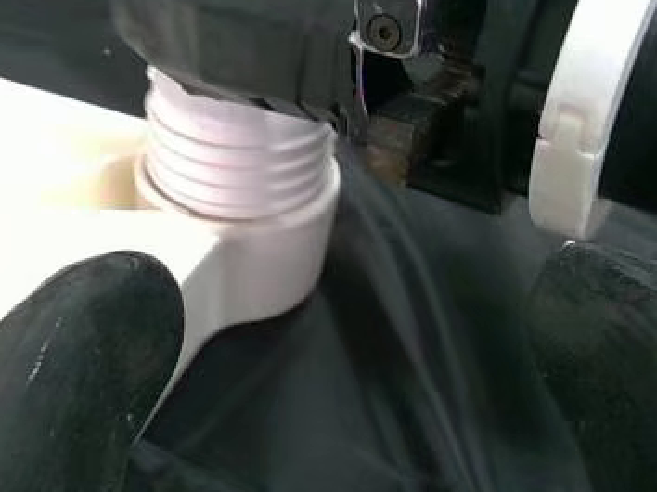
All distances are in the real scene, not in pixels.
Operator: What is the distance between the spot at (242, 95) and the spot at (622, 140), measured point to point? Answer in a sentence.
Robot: The distance from the spot at (242, 95) to the spot at (622, 140) is 6.4 centimeters.
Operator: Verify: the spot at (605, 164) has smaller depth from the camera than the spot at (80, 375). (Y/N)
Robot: N
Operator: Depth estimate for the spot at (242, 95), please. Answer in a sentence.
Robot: From the lens, the spot at (242, 95) is about 13.7 centimeters away.
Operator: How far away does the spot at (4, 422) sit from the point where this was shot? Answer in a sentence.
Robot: Relative to the camera, the spot at (4, 422) sits at a depth of 6.0 centimeters.
